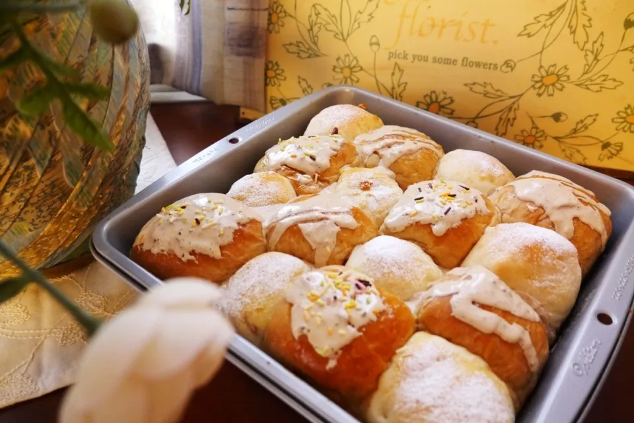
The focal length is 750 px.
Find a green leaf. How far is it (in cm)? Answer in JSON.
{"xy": [85, 126], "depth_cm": 27.6}
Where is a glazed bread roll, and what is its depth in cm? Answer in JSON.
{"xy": [338, 330], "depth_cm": 40.2}
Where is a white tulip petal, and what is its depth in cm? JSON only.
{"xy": [114, 354], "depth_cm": 23.7}
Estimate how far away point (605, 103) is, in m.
0.577
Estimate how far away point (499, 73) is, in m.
0.588
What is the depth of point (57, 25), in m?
0.377
